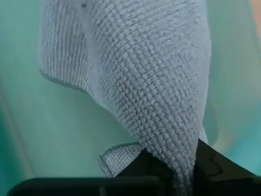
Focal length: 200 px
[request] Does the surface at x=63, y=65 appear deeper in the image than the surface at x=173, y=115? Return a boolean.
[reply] True
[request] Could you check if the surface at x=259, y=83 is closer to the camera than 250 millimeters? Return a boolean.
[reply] True
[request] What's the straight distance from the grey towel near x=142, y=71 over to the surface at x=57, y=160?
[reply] Roughly 125 millimeters.
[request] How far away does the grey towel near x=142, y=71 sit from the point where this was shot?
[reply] Roughly 80 millimeters.
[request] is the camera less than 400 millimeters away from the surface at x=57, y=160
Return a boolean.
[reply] True
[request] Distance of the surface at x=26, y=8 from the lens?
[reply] Roughly 162 millimeters.
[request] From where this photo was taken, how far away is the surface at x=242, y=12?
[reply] Roughly 165 millimeters.
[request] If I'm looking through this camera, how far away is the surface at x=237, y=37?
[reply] Roughly 166 millimeters.
